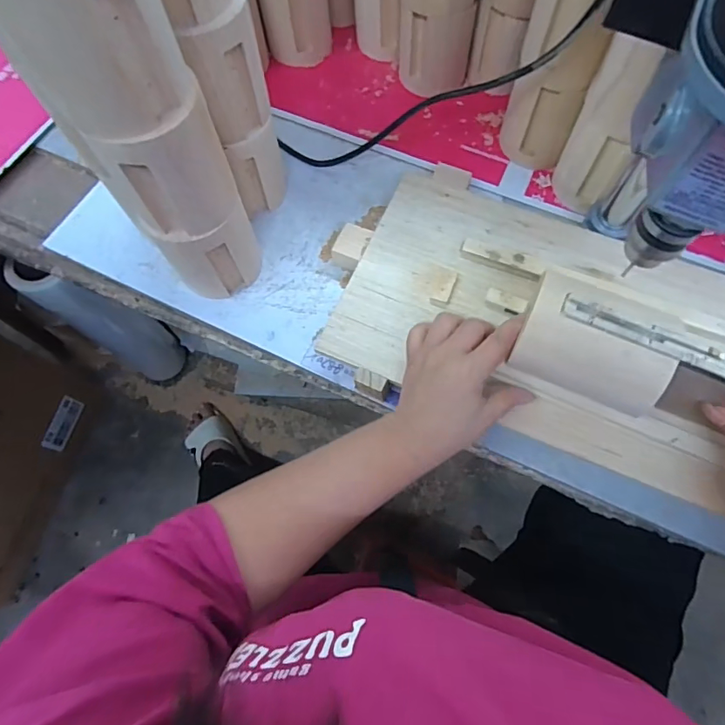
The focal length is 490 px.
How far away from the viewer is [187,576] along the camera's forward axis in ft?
0.91

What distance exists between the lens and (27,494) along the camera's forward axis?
39.73 inches

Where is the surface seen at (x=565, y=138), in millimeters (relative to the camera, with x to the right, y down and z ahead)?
(205, -226, 472)

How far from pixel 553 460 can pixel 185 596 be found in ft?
0.96

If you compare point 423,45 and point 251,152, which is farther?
point 423,45

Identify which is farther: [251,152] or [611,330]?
[251,152]

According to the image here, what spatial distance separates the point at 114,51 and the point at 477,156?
384mm

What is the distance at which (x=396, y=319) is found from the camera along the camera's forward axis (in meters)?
0.43

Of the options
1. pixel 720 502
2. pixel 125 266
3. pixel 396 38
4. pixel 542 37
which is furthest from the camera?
pixel 396 38

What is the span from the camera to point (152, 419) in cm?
117.0

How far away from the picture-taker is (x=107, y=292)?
0.53m

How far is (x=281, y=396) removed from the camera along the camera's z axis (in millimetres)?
1083

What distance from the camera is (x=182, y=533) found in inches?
11.28

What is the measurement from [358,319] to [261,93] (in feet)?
0.68

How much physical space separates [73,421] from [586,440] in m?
1.05

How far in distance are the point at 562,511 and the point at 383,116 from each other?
0.49m

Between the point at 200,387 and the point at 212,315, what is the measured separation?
74.9 centimetres

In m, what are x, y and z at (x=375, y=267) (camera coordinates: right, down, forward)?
(0.012, -0.090, 0.449)

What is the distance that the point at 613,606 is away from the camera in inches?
19.25

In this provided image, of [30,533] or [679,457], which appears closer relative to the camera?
[679,457]

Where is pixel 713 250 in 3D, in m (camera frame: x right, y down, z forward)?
(0.359, -0.116, 0.481)

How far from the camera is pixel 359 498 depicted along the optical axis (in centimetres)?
33.7

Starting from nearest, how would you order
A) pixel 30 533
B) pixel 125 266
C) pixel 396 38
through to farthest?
1. pixel 125 266
2. pixel 396 38
3. pixel 30 533
